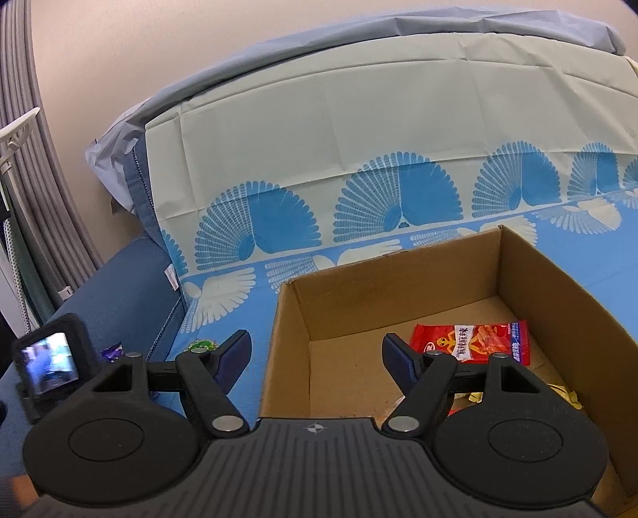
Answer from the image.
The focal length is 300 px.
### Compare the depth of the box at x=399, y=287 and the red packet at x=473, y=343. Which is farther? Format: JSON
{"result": "box"}

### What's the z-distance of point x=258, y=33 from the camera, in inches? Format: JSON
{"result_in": 22.7}

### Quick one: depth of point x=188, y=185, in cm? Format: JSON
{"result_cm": 58.4}

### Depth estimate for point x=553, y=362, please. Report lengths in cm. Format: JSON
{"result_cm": 23.7}

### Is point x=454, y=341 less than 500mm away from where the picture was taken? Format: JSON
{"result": true}

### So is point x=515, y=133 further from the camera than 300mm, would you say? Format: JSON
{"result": true}

